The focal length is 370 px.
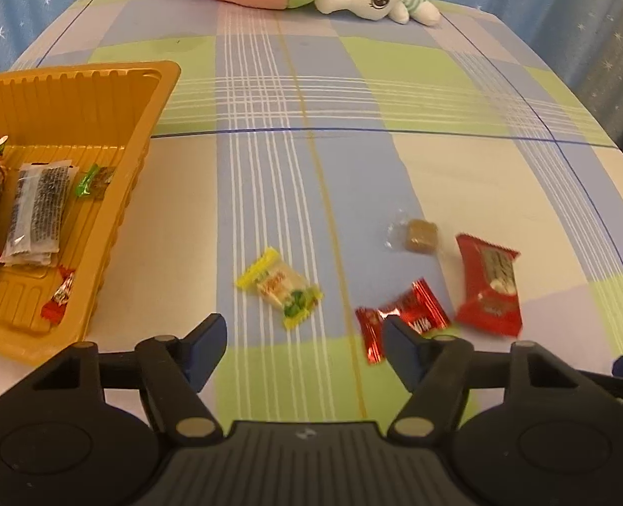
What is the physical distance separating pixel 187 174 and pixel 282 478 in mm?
239

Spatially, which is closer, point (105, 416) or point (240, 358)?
point (105, 416)

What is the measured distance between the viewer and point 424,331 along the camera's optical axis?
0.205 m

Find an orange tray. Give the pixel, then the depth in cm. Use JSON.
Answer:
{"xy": [155, 79], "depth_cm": 22.2}

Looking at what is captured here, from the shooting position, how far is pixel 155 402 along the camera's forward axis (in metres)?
0.069

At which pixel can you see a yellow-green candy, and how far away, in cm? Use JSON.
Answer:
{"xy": [279, 286], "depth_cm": 20.9}

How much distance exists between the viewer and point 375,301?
0.224 meters

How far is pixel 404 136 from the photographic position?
1.012 feet

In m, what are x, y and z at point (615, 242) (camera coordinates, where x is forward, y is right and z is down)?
(0.283, 0.308, -0.005)

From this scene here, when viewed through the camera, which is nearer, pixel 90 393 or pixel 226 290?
pixel 90 393

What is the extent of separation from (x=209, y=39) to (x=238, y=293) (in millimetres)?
312

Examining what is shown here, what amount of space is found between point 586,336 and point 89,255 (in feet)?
1.078

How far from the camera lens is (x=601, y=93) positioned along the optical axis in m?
0.877

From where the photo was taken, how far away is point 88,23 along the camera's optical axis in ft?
1.220

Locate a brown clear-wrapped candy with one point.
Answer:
(419, 235)

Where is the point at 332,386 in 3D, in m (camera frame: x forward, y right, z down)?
(0.193, 0.012, 0.073)

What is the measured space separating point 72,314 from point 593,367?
0.330 metres

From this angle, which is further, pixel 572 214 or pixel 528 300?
pixel 572 214

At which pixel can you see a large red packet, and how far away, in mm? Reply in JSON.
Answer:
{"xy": [490, 286], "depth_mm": 206}

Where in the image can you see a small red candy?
(401, 315)

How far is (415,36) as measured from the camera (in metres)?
0.429

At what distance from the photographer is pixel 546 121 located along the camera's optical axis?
37.1 centimetres
